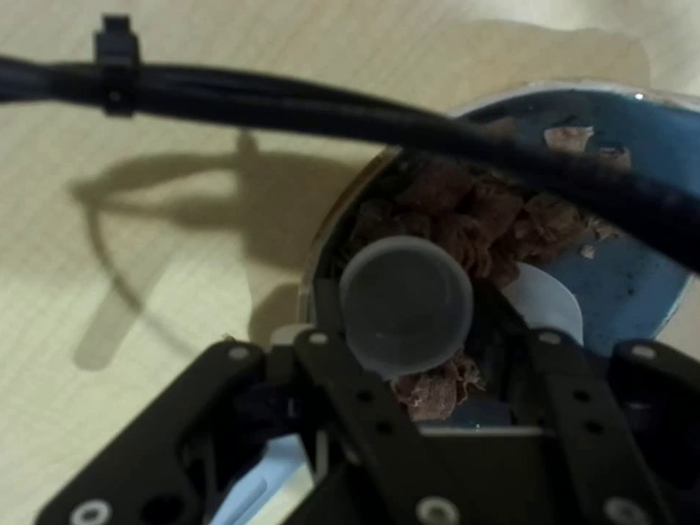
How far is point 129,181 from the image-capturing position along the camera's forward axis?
0.204 meters

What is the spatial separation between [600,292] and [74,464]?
0.946 feet

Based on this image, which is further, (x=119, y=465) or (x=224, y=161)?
(x=224, y=161)

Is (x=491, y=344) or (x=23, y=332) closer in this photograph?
(x=491, y=344)

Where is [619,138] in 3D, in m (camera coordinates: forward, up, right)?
(0.230, 0.051, 0.110)

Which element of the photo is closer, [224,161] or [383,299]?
[383,299]

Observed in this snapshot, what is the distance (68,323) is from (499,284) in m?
0.192

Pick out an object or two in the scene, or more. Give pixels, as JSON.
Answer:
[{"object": "cable", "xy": [275, 103]}]

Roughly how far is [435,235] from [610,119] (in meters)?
0.085

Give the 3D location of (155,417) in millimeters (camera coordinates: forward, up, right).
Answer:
(95, -28, -36)

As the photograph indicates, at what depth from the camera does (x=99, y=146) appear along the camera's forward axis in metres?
0.194

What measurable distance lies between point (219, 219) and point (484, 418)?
172 mm

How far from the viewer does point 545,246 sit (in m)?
0.239

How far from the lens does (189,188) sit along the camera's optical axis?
21.1cm

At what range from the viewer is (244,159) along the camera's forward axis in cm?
21.1

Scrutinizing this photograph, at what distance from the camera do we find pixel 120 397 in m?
0.258

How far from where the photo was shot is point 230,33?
7.30 inches

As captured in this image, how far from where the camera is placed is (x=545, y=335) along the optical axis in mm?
133
